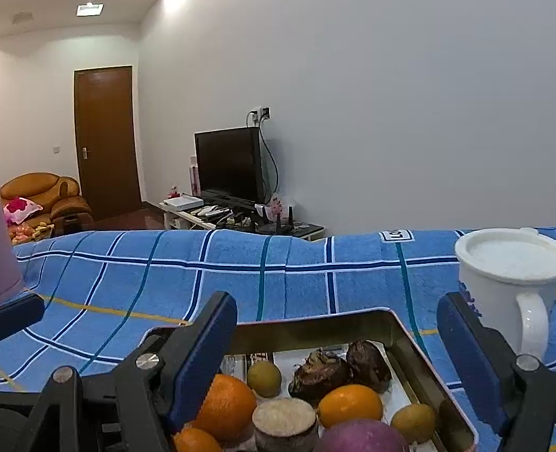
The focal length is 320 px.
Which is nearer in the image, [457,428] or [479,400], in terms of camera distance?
[479,400]

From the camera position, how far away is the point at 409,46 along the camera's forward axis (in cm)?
106.7

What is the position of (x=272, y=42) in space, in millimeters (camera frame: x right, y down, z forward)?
(-70, -1075, 1690)

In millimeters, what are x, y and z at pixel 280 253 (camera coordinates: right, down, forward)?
(3, 31, 367)

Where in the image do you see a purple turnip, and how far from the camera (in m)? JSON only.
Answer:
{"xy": [360, 451], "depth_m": 0.118}

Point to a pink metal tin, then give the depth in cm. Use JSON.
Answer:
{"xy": [457, 413], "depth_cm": 13.0}

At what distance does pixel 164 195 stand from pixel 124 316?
3.515 metres

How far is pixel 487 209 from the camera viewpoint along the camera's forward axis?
0.992 metres

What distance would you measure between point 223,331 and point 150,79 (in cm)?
416.6

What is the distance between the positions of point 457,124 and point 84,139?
4367mm

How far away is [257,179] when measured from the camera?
1.837 metres

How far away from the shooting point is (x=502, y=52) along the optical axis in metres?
0.782

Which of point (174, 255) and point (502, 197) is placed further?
point (502, 197)

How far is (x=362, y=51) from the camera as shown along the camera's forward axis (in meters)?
1.243

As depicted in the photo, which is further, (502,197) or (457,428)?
(502,197)

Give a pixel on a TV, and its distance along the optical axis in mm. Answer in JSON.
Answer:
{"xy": [230, 164], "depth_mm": 2013}

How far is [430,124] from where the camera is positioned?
43.10 inches

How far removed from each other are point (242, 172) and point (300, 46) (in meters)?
0.810

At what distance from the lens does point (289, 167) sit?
1.793 m

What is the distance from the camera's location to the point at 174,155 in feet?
10.323

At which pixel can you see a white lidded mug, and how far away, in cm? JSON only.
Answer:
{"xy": [515, 283], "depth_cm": 16.4}
